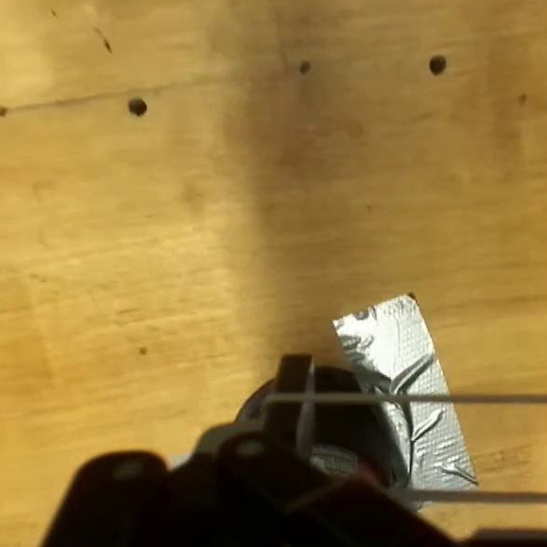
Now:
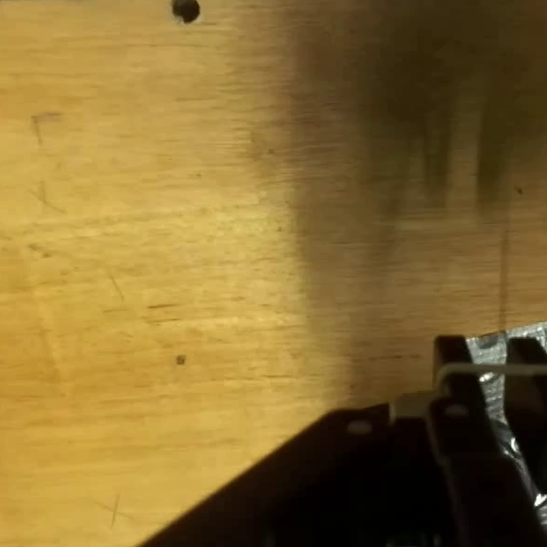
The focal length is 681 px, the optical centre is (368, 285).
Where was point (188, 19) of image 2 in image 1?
[139, 114]
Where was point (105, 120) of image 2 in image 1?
[84, 182]
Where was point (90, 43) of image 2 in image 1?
[73, 132]
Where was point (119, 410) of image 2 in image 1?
[99, 396]
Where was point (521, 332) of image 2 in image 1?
[384, 305]
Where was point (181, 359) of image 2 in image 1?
[143, 350]
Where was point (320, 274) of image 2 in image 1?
[241, 278]
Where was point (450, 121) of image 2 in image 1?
[318, 165]
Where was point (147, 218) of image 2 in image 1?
[115, 248]
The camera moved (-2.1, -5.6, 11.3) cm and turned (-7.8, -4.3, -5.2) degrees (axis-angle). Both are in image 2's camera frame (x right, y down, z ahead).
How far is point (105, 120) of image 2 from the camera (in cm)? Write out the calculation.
Same point in image 1: (84, 182)
Lens distortion: small
Corrected for the turn = (84, 182) rotated by (7.8, 4.3, 5.2) degrees = (149, 65)
Parallax in y = 65 − 120 = -55 px
Pixels from centre = 65 − 285 = -220 px
Depth = (focal length × move down − pixels from centre × move ahead) ÷ parallax = (681 × (-5.6) − (-220) × 11.3) ÷ (-55) = (-3813.6 − (-2486)) ÷ (-55) = -1327.6 ÷ (-55) = 24.1 cm
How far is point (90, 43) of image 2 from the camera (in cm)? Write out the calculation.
Same point in image 1: (73, 132)
Lens distortion: small
Corrected for the turn = (73, 132) rotated by (7.8, 4.3, 5.2) degrees = (140, 12)
Parallax in x = 140 − 90 = 50 px
Pixels from centre = 140 − 368 = -228 px
Depth = (focal length × move right − pixels from centre × move ahead) ÷ parallax = (681 × (-2.1) − (-228) × 11.3) ÷ 50 = (-1430.1 − (-2576.4)) ÷ 50 = 1146.3 ÷ 50 = 22.9 cm
